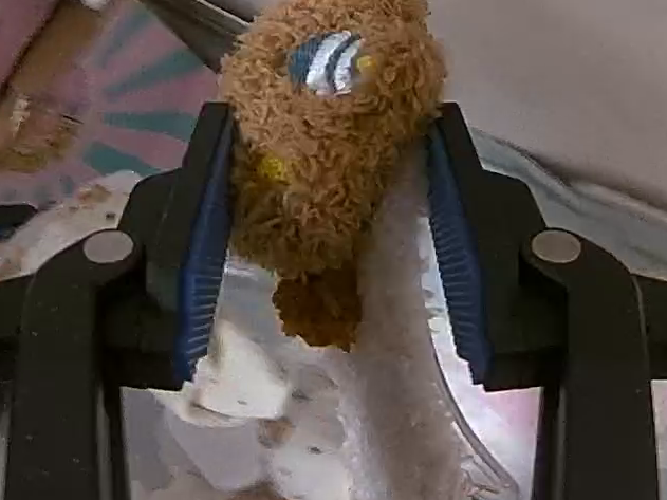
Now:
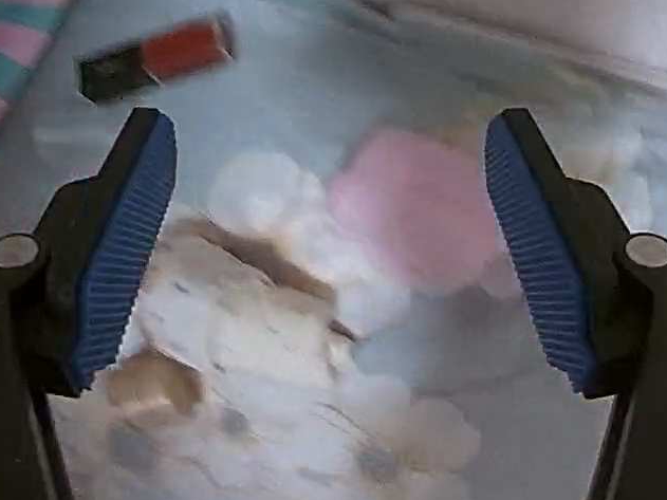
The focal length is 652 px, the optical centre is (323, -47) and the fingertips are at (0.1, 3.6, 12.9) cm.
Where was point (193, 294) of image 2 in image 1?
[326, 455]
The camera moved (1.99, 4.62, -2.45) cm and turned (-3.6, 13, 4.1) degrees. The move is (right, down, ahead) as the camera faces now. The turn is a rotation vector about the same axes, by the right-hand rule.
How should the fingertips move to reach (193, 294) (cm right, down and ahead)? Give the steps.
In image 1: (326, 455)
Lens distortion: too large to triangulate
Depth: about 26.3 cm
Right of the camera: about -5.9 cm
Down from the camera: about 15.5 cm
Offset = (right, down, depth) - fingertips = (-5.9, 15.5, 26.3) - (0.1, 3.6, 12.9) = (-6.0, 11.9, 13.4) cm
If I closed now, would that point be between the fingertips? no
